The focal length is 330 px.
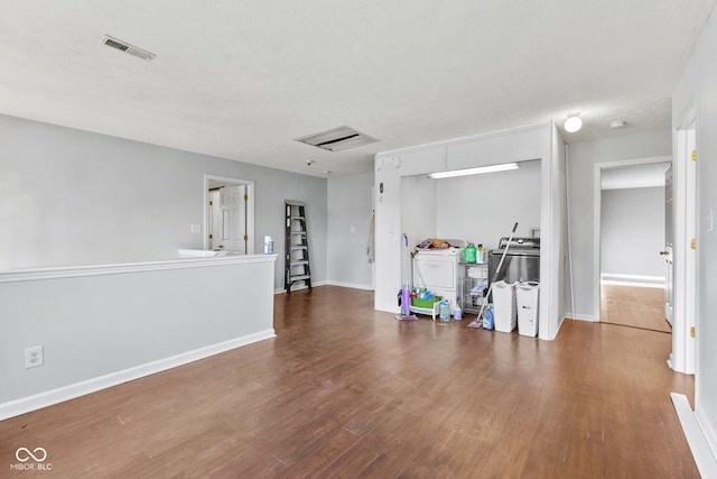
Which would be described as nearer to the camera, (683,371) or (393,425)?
(393,425)

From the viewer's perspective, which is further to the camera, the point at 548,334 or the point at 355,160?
the point at 355,160

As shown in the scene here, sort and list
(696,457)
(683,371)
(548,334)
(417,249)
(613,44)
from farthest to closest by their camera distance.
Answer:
(417,249)
(548,334)
(683,371)
(613,44)
(696,457)

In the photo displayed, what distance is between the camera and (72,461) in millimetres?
1770

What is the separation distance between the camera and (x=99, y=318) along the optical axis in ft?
8.54

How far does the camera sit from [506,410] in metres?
2.28

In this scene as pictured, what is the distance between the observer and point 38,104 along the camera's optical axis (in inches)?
128

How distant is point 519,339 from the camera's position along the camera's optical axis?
12.5ft

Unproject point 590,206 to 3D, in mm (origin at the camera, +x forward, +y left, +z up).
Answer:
(4535, -3163, 442)

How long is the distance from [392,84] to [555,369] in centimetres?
286

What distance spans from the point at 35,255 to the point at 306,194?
4.41 metres

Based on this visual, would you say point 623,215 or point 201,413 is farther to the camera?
point 623,215

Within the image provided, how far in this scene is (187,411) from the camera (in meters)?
2.28

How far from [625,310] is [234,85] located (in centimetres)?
617

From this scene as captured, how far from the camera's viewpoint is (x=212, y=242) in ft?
21.2

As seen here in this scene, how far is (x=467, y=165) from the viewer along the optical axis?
170 inches

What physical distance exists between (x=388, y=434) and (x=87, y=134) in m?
4.81

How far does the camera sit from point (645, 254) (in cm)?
814

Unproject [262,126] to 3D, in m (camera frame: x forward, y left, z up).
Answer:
(3.93, 1.13, 1.33)

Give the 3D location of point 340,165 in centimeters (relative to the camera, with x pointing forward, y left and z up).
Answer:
(618, 34, 137)

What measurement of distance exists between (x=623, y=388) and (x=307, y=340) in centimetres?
288

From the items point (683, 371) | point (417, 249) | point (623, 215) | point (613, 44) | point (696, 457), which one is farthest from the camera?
point (623, 215)

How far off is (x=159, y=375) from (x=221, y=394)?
730 millimetres
